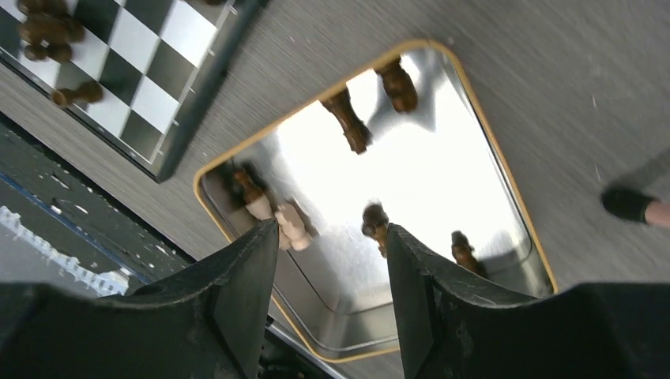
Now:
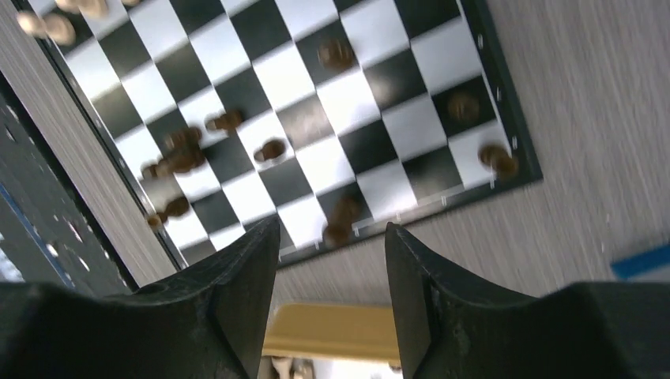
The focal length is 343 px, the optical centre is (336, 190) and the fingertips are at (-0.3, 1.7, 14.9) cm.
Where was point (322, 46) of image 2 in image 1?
out of view
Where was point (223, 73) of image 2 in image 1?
out of view
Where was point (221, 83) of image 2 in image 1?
out of view
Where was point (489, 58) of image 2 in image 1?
out of view
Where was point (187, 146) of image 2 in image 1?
[49, 13]
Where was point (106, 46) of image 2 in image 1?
out of view
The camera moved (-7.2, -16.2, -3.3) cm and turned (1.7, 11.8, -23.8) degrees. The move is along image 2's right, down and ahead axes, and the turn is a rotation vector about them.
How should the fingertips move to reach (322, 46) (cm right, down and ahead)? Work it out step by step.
Same point in image 1: out of view, so can't triangulate
Estimated depth ≈ 20.9 cm
Right of the camera = (x - centre x) * depth / focal length = (322 - 336) * 20.9 / 343 = -0.9 cm
Down from the camera = (y - centre y) * depth / focal length = (46 - 190) * 20.9 / 343 = -8.8 cm
From the fingertips = (right, down, depth) - fingertips = (-0.9, -8.8, 20.9) - (-0.3, 1.7, 14.9) = (-0.6, -10.5, 6.0) cm
Would closing now pinch that exact spot? no
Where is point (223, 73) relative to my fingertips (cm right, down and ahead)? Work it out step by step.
Same point in image 1: out of view, so can't triangulate
Estimated depth ≈ 22.5 cm
Right of the camera = (x - centre x) * depth / focal length = (223 - 336) * 22.5 / 343 = -7.4 cm
Down from the camera = (y - centre y) * depth / focal length = (73 - 190) * 22.5 / 343 = -7.7 cm
From the fingertips = (right, down, depth) - fingertips = (-7.4, -7.7, 22.5) - (-0.3, 1.7, 14.9) = (-7.1, -9.4, 7.6) cm
Would closing now pinch that exact spot? no
